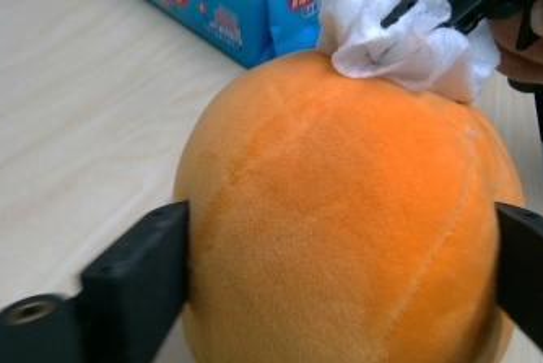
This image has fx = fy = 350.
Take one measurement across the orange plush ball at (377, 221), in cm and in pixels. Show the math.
Physical size: about 7.1 cm
Endpoints: (191, 221), (495, 221)
Size in the image = 495 - 191 = 304 px
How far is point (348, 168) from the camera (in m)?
0.07
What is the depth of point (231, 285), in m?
0.07
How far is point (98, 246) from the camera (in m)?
0.15
